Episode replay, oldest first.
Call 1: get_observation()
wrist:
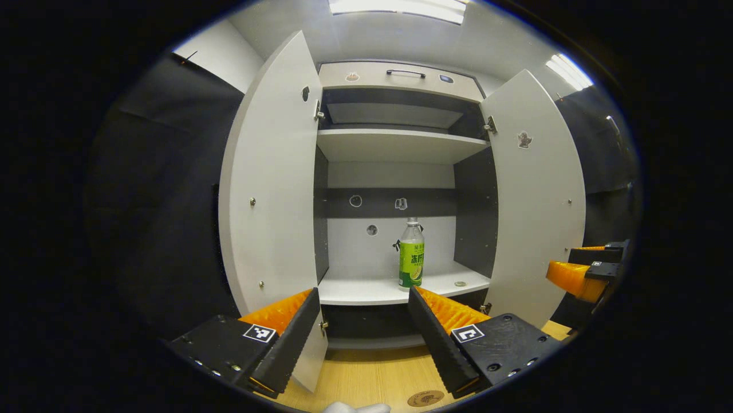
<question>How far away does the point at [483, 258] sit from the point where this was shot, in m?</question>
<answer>0.454 m</answer>
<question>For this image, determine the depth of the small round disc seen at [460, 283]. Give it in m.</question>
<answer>0.422 m</answer>
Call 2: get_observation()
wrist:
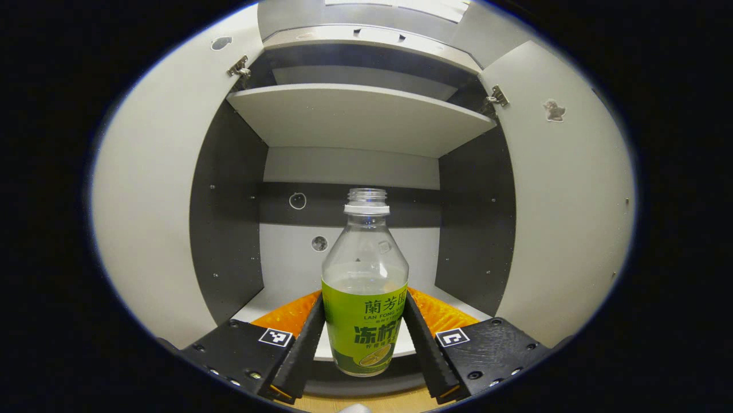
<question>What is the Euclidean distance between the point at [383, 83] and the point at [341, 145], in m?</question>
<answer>0.213 m</answer>
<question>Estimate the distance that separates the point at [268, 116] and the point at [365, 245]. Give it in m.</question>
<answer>0.327 m</answer>
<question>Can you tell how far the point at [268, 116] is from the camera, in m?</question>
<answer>0.265 m</answer>
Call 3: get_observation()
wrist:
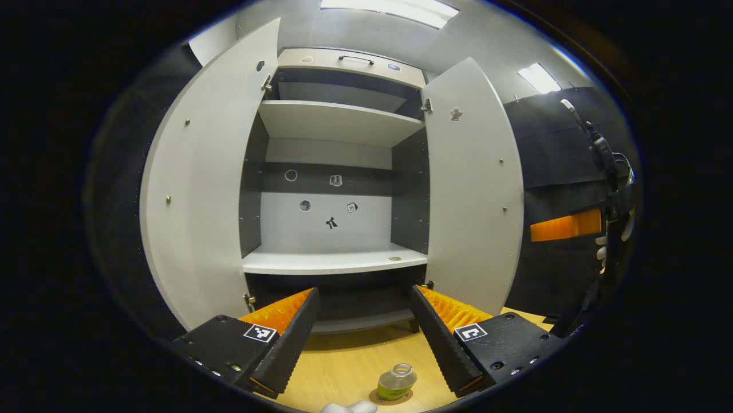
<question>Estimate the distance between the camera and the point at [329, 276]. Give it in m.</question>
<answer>0.610 m</answer>
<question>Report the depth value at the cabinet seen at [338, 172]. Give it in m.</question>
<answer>0.639 m</answer>
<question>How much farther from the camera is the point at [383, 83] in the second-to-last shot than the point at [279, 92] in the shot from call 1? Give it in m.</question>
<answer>0.173 m</answer>
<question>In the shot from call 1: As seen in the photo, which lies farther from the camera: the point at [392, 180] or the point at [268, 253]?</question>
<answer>The point at [392, 180]</answer>
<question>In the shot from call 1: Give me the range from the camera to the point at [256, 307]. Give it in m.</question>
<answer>0.134 m</answer>
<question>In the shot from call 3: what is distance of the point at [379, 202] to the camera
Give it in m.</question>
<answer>0.691 m</answer>
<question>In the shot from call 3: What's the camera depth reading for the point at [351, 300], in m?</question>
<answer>0.531 m</answer>
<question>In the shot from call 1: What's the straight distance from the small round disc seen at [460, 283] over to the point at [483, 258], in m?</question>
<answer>0.118 m</answer>
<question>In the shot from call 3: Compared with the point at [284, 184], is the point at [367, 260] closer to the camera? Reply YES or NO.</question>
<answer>YES</answer>
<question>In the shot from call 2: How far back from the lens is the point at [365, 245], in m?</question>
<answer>0.108 m</answer>
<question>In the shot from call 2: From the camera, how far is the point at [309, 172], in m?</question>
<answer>0.427 m</answer>
